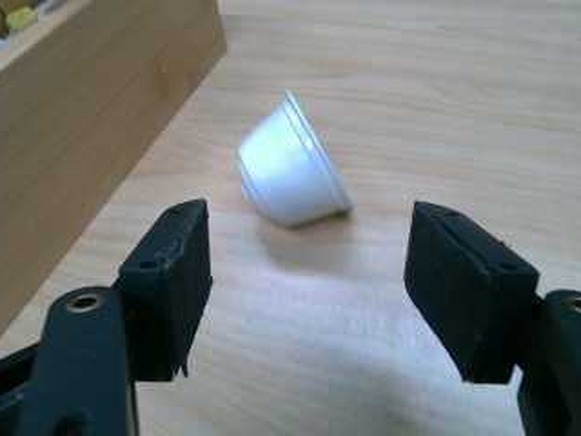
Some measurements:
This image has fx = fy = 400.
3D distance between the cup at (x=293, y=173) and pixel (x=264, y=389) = 7.5 cm
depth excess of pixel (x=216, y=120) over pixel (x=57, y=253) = 5.1 cm
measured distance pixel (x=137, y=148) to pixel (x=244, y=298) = 10.3 cm
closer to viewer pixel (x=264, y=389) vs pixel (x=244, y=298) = pixel (x=264, y=389)
